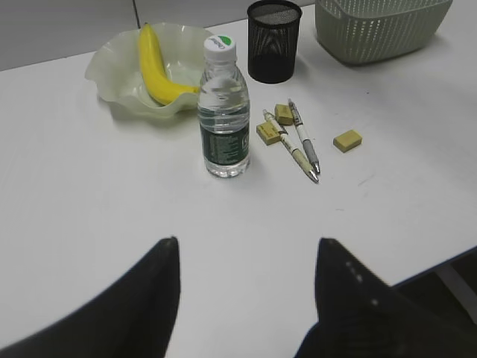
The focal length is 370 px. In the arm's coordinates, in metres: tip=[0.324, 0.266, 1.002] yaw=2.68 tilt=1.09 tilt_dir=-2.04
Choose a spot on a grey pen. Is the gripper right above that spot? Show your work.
Grey pen: at (307, 145)
Going straight down, the gripper lands: below the image
Gap right in the image ≈ 0.087 m
Gap up in the image ≈ 0.289 m
Image right, in the arm's axes = (cos(yaw), sin(yaw)) = (cos(2.68), sin(2.68)) = (-0.895, 0.445)
Image up, in the arm's axes = (-sin(yaw), cos(yaw)) = (-0.445, -0.895)
Move = gap right × image right + gap up × image up = 0.087 × (-0.895, 0.445) + 0.289 × (-0.445, -0.895) = (-0.206, -0.220) m
Goal = tip + move = (0.324, 0.266) + (-0.206, -0.220) = (0.118, 0.046) m
Length of the move = √((-0.206)² + (-0.220)²) = 0.301 m
Lined up (within 0.02 m)? 0.301 ≥ 0.02, so no
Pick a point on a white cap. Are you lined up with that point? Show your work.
White cap: at (219, 46)
Going straight down, the gripper lands: below the image
Gap right in the image ≈ -0.022 m
Gap up in the image ≈ 0.257 m
Image right, in the arm's axes = (cos(yaw), sin(yaw)) = (cos(2.68), sin(2.68)) = (-0.895, 0.445)
Image up, in the arm's axes = (-sin(yaw), cos(yaw)) = (-0.445, -0.895)
Move = gap right × image right + gap up × image up = -0.022 × (-0.895, 0.445) + 0.257 × (-0.445, -0.895) = (-0.095, -0.240) m
Goal = tip + move = (0.324, 0.266) + (-0.095, -0.240) = (0.229, 0.026) m
Length of the move = √((-0.095)² + (-0.240)²) = 0.258 m
Lined up (within 0.02 m)? 0.258 ≥ 0.02, so no
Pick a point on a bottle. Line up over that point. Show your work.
Bottle: at (224, 104)
Going straight down, the gripper lands: below the image
Gap right in the image ≈ -0.018 m
Gap up in the image ≈ 0.241 m
Image right, in the arm's axes = (cos(yaw), sin(yaw)) = (cos(2.68), sin(2.68)) = (-0.895, 0.445)
Image up, in the arm's axes = (-sin(yaw), cos(yaw)) = (-0.445, -0.895)
Move = gap right × image right + gap up × image up = -0.018 × (-0.895, 0.445) + 0.241 × (-0.445, -0.895) = (-0.091, -0.224) m
Goal = tip + move = (0.324, 0.266) + (-0.091, -0.224) = (0.233, 0.042) m
Length of the move = √((-0.091)² + (-0.224)²) = 0.242 m
Already lined up (within 0.02 m)? 0.242 ≥ 0.02, so no
